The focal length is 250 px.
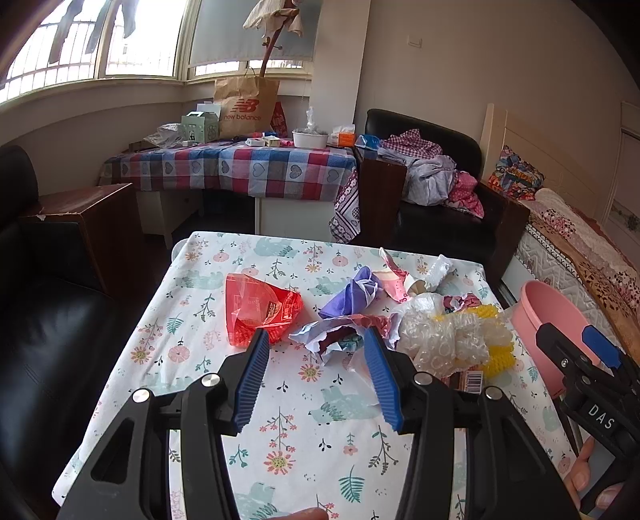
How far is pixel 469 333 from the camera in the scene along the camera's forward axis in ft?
0.546

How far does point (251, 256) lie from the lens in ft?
1.186

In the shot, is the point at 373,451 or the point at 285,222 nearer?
the point at 373,451

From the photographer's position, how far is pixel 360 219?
98.6cm

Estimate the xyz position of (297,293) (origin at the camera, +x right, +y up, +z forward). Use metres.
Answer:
(-0.025, -0.025, 0.290)

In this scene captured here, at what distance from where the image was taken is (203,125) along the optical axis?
1007 mm

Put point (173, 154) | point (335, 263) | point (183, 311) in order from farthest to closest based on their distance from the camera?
point (173, 154) > point (335, 263) > point (183, 311)

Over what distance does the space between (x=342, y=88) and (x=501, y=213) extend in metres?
1.137

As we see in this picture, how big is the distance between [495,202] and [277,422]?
1328mm

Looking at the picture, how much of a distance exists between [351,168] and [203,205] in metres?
1.095

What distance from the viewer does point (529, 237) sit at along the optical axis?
92.0cm

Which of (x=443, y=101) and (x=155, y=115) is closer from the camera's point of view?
(x=155, y=115)

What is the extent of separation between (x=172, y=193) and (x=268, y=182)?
0.590 meters

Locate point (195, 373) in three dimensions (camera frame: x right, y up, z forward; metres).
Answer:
(-0.117, -0.096, 0.199)

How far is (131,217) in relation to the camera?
0.456m

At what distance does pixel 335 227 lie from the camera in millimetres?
1028

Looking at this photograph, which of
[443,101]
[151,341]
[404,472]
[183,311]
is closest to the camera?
[404,472]

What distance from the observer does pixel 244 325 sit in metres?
0.220

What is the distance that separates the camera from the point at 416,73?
1.130m

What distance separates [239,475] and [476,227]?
4.185 feet

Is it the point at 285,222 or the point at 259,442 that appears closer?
the point at 259,442

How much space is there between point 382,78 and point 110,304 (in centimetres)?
176.6

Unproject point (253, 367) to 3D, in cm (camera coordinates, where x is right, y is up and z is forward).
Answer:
(-2.5, -3.7, 8.8)
